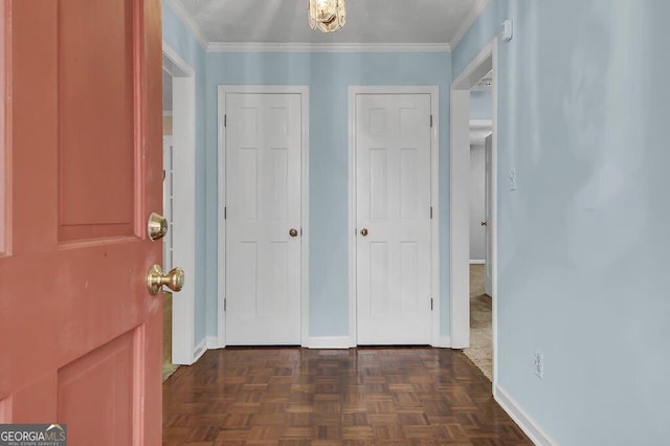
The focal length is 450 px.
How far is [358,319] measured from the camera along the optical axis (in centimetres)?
371

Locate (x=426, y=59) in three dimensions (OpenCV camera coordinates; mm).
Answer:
(746, -1335, 3699)

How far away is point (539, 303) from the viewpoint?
2.14 metres

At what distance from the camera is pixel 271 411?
250 cm

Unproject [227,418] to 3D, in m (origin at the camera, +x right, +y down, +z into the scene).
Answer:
(-0.57, 1.04, 2.42)

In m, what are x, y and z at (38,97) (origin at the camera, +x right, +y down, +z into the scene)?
(-0.38, -0.16, 0.59)

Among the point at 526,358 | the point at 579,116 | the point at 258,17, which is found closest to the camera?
the point at 579,116

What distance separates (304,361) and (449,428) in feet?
4.35

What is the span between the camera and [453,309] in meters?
3.65

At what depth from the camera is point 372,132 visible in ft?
12.1

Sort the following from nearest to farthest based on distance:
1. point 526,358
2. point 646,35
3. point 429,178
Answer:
1. point 646,35
2. point 526,358
3. point 429,178

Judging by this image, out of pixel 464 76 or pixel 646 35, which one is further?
pixel 464 76

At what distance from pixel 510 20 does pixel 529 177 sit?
90 centimetres

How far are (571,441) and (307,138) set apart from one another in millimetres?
2675

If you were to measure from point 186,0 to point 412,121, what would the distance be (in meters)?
1.87

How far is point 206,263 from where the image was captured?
367cm

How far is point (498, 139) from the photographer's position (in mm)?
2625

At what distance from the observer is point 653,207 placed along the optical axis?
4.55 ft

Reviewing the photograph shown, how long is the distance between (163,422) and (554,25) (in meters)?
2.66

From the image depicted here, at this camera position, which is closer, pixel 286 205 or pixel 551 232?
pixel 551 232

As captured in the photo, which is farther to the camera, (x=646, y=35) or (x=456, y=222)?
(x=456, y=222)

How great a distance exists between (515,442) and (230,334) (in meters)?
2.30

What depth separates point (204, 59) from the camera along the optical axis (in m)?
3.62
